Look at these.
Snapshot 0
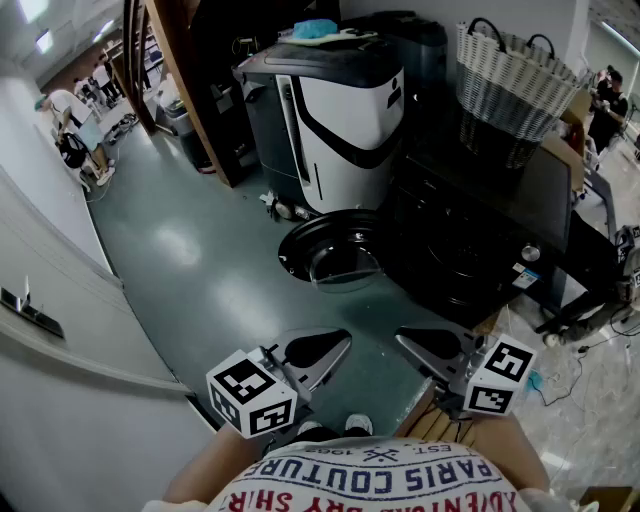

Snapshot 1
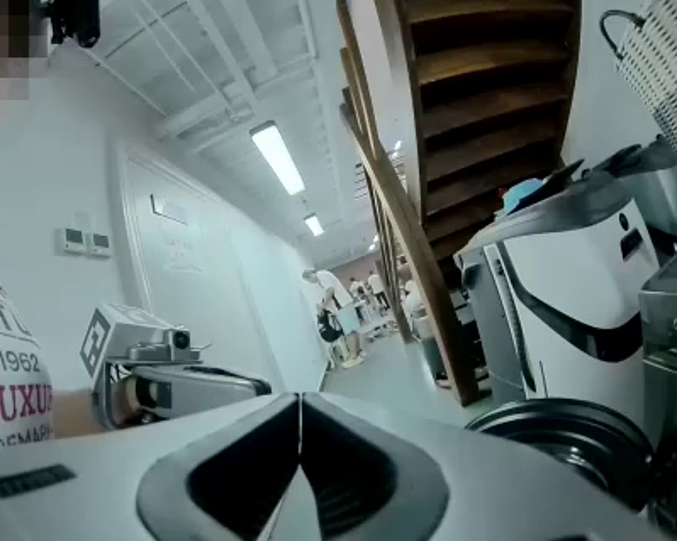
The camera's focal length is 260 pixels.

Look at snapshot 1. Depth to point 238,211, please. 215.5 cm
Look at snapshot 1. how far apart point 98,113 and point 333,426 146.9 cm
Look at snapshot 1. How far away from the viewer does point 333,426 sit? 8.7 cm
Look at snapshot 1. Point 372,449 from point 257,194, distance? 308.3 cm
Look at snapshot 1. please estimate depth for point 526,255 69.4 cm
